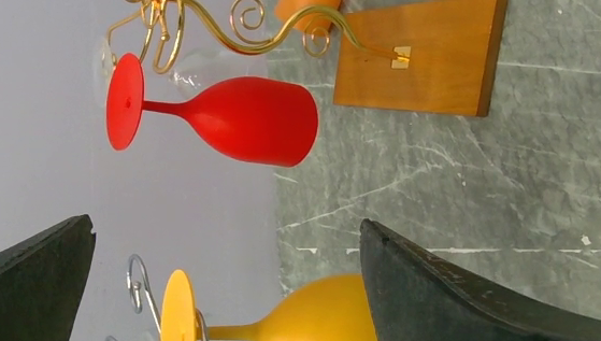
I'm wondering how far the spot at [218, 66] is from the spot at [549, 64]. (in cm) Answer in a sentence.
distance from the spot at [549, 64] to the spot at [218, 66] is roughly 47.6 cm

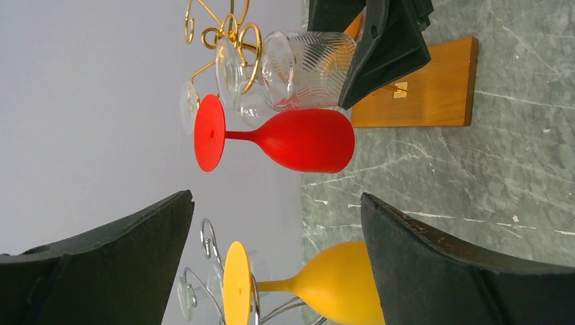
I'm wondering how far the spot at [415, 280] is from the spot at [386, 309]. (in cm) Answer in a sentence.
distance from the spot at [386, 309] to the spot at [415, 280] is roughly 3.3 cm

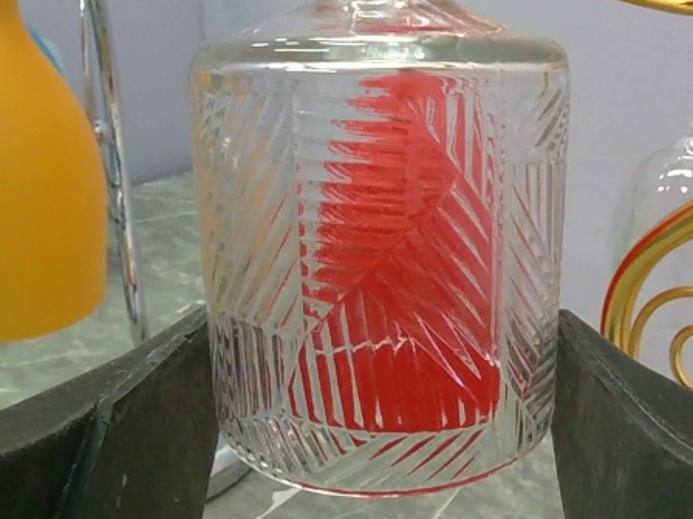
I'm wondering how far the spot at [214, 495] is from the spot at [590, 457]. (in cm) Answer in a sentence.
distance from the spot at [590, 457] to the spot at [214, 495] is roughly 35.5 cm

